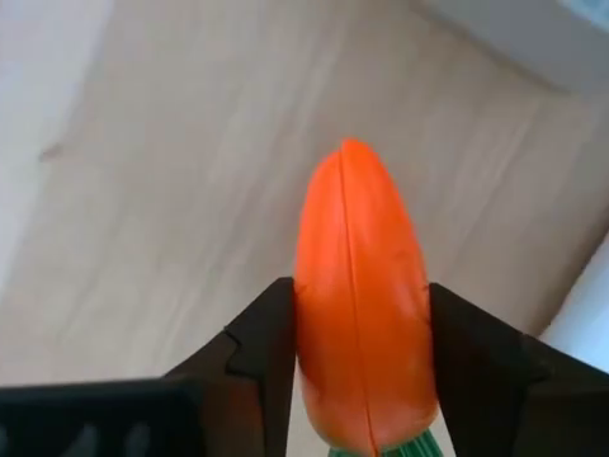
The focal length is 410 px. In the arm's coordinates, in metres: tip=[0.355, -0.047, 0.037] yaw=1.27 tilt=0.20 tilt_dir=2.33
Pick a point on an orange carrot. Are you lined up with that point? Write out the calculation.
Orange carrot: pixel (359, 298)
Spot straight below the gripper: (368, 304)
Offset right in the picture: about -0.005 m
Offset up in the picture: about 0.008 m
Picture right, in the arm's axes = (cos(yaw), sin(yaw)) = (cos(1.27), sin(1.27)) = (0.296, 0.955)
Picture up, in the arm's axes = (-sin(yaw), cos(yaw)) = (-0.955, 0.296)
Move = offset right * picture right + offset up * picture up = -0.005 * (0.296, 0.955) + 0.008 * (-0.955, 0.296) = (-0.009, -0.002) m
Goal = tip + move = (0.355, -0.047) + (-0.009, -0.002) = (0.346, -0.049) m
Distance to move = sqrt((-0.009)^2 + (-0.002)^2) = 0.009 m
Lined up (within 0.02 m)? 0.009 < 0.02, so yes
